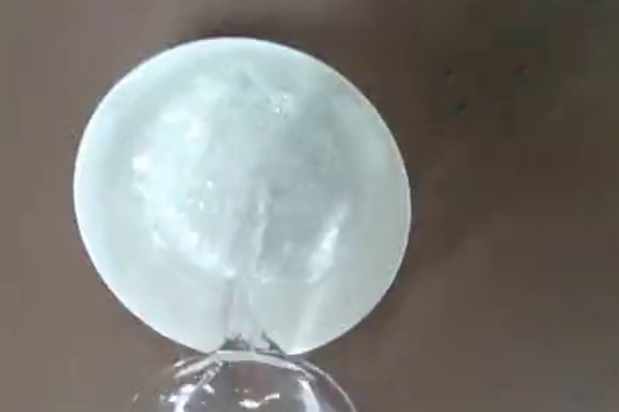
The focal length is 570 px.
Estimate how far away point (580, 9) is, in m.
0.199
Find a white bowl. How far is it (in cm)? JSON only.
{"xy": [235, 162], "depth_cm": 21.1}
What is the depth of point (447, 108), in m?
0.219
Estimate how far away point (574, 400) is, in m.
0.278
